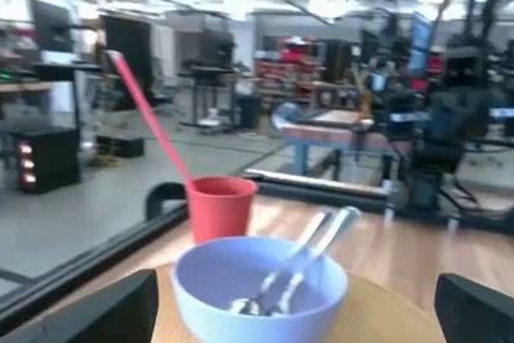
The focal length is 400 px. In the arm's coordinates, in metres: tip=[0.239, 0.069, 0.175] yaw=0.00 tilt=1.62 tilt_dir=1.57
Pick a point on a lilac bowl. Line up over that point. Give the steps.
Lilac bowl: at (260, 295)
Where the gripper would land: below the picture
Error right in the picture ≈ -0.012 m
Error up in the picture ≈ 0.263 m
Picture right, in the arm's axes = (cos(yaw), sin(yaw)) = (cos(0.00), sin(0.00)) = (1.000, 0.000)
Picture up, in the arm's axes = (-sin(yaw), cos(yaw)) = (0.000, 1.000)
Move = error right * picture right + error up * picture up = -0.012 * (1.000, 0.000) + 0.263 * (0.000, 1.000) = (-0.012, 0.263) m
Target = tip + move = (0.239, 0.069) + (-0.012, 0.263) = (0.227, 0.332) m
Distance to move = sqrt((-0.012)^2 + 0.263^2) = 0.263 m
Lined up already (within 0.02 m)? 0.263 >= 0.02, so no
